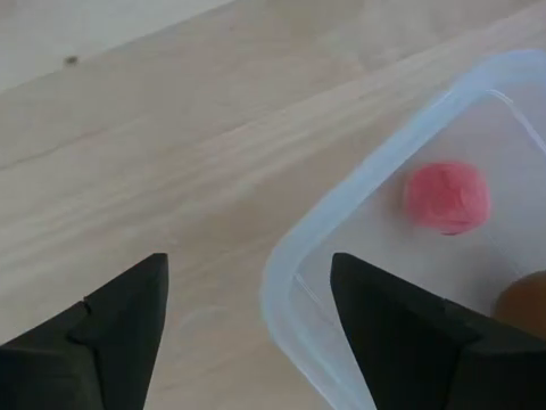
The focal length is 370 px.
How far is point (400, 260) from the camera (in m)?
0.169
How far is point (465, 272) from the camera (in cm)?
17.4
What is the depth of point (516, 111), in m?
0.169
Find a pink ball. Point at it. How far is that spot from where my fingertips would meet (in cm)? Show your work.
Where the fingertips would meet: at (254, 273), depth ≈ 11.0 cm
Pink ball: at (446, 189), depth ≈ 14.3 cm
Forward = object depth − fingertip depth = 14.3 − 11.0 = 3.3 cm
Right of the fingertips ≈ 7.8 cm
Down from the fingertips ≈ -2.7 cm
Total distance = √(forward² + right² + down²) = √(3.3² + 7.8² + (-2.7)²) = 8.9 cm
